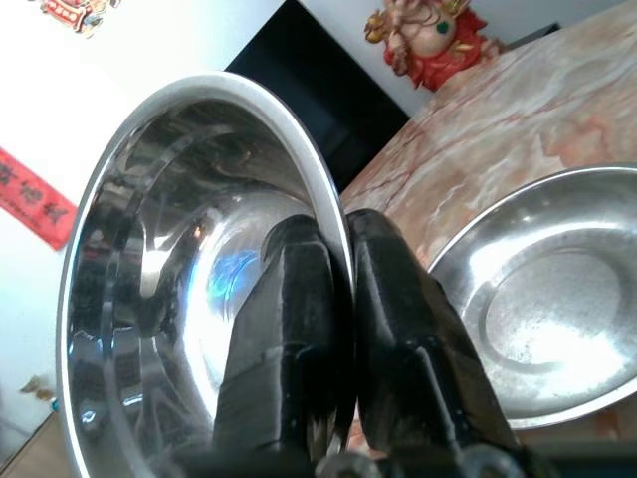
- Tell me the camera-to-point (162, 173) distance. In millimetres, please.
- Approx. 152 millimetres
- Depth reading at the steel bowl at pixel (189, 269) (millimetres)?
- Approx. 166 millimetres
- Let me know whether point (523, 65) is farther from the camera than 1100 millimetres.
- No
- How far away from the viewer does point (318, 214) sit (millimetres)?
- Approx. 79 millimetres
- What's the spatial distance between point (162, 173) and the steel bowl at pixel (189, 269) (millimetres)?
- Approx. 41 millimetres
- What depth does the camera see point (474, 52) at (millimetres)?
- Approx. 1250 millimetres
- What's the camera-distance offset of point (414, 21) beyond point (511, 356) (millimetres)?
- Approx. 1010 millimetres
